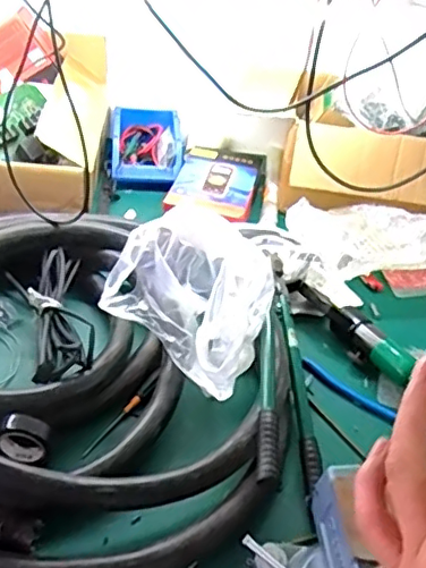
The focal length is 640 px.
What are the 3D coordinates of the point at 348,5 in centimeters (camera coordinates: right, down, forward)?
(16.7, -34.5, 79.1)

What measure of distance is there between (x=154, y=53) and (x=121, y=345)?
2.161 ft

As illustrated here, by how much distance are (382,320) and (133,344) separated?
1.261 feet

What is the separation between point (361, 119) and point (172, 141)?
32.5 centimetres

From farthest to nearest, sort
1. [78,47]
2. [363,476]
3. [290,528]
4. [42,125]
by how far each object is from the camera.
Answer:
[78,47] → [42,125] → [290,528] → [363,476]

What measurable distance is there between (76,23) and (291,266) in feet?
1.947

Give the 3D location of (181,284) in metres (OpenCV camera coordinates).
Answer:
(-0.041, 0.000, 0.835)

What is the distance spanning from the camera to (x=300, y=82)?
845mm

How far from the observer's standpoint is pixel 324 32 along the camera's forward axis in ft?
2.633

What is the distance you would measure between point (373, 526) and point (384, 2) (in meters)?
0.690

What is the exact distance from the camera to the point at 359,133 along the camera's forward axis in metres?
1.032

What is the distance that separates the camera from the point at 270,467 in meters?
0.660

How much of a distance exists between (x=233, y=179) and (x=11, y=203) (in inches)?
14.68

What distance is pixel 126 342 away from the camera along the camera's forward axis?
803 mm

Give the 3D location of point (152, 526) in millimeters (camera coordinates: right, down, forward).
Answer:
(-64, 250, 678)

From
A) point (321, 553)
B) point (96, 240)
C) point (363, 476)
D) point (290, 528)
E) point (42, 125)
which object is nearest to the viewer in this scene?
point (363, 476)

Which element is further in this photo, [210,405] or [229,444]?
[210,405]

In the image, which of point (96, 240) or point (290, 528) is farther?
point (96, 240)

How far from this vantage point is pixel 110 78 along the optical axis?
1176mm

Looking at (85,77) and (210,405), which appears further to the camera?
(85,77)

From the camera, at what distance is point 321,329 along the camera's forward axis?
3.041 feet

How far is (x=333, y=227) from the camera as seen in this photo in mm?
1011

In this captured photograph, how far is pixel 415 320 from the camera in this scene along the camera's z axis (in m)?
0.988
